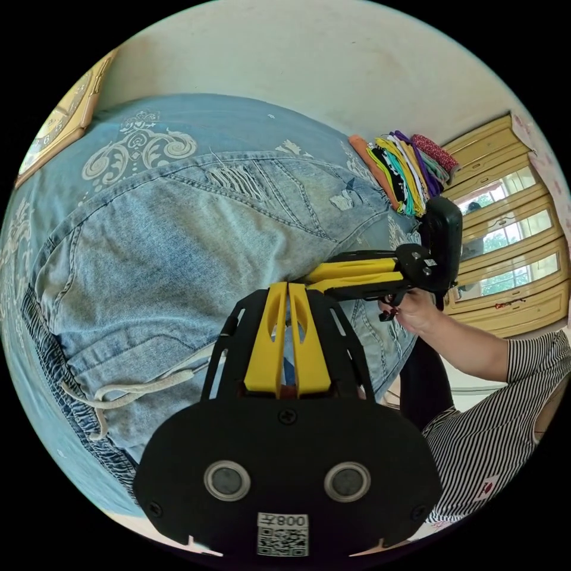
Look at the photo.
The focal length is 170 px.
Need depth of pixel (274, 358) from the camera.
2.9 in

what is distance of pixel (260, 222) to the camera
9.8 in

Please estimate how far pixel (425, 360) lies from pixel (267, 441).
24.9 in

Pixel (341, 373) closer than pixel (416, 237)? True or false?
true

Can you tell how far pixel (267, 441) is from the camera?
1.6 in

